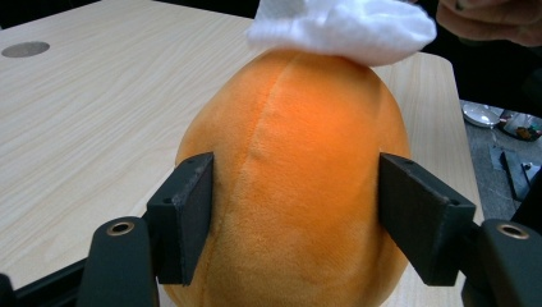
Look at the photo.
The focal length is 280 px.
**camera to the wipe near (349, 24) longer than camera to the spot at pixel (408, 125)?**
no

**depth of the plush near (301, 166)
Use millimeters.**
79

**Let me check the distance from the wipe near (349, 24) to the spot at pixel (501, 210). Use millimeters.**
1282

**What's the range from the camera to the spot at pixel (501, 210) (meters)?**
1.031

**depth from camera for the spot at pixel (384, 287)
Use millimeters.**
89

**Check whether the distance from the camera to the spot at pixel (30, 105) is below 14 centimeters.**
no

